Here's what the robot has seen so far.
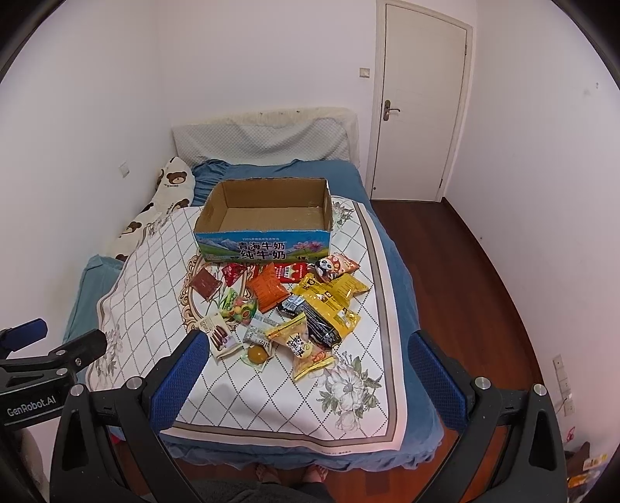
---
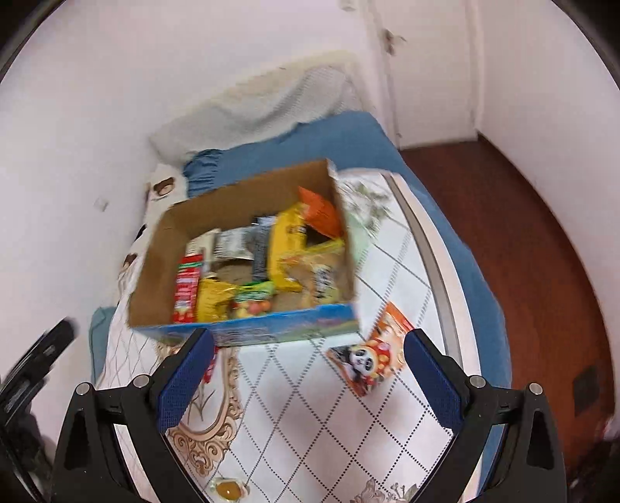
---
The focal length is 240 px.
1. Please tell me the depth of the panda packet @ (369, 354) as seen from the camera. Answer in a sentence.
I'd estimate 11.1 inches.
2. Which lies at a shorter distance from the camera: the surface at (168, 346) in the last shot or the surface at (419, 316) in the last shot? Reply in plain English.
The surface at (419, 316) in the last shot, by the look of it.
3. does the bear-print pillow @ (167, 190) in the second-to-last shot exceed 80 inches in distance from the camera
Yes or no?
no
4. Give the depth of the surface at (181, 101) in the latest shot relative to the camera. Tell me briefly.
Somewhere near 47.3 inches.
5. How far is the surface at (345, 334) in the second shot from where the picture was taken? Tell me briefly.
Somewhere near 12.1 inches.
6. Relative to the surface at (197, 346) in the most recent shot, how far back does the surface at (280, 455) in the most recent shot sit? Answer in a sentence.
It's 6.4 inches deeper.
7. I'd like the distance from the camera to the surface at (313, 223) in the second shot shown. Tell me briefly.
Roughly 14.5 inches from the viewpoint.
